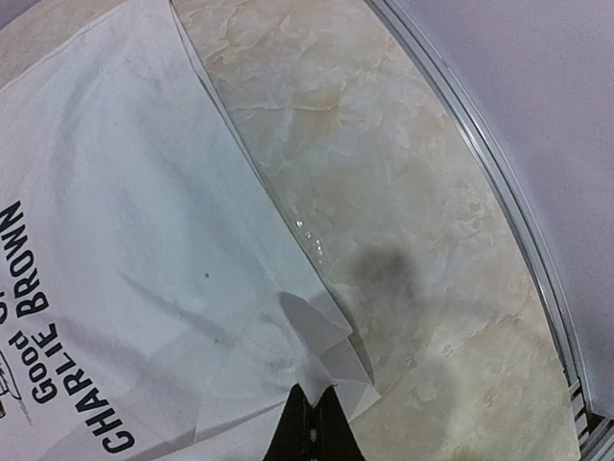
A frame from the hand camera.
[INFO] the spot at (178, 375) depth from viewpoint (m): 0.181
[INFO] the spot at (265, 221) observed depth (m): 0.200
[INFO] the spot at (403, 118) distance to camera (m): 0.221
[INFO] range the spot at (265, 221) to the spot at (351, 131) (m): 0.085
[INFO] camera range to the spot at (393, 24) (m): 0.243
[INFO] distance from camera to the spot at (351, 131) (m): 0.216
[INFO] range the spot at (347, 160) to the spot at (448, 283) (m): 0.107
